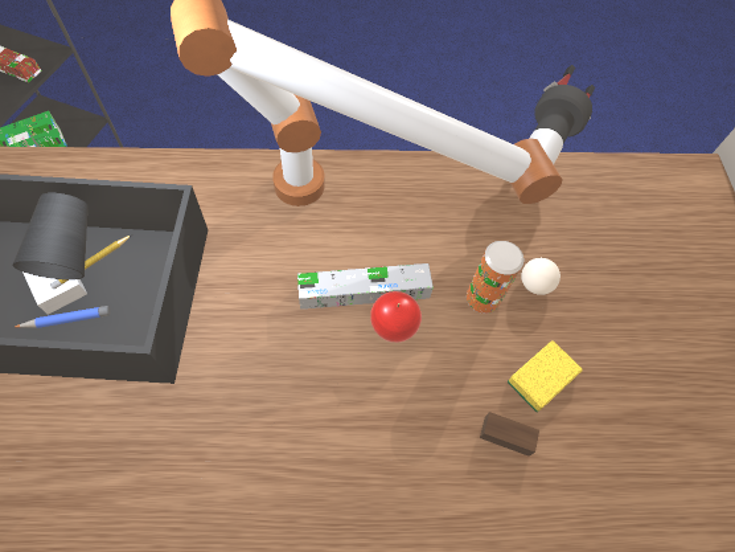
How far does the point at [391, 209] lie from the point of view of this shot? Answer in a sentence.
Measured from the camera, the point at [391, 209] is 94.7 cm away.
the point at [619, 44] vs the sponge near [545, 376], which is further away
Answer in a sentence.
Of the pair the point at [619, 44] and the sponge near [545, 376], the one farther out is the point at [619, 44].
Estimate the camera's range to the box near [362, 285]. Answer in a sentence.
The depth at the box near [362, 285] is 83.2 cm.
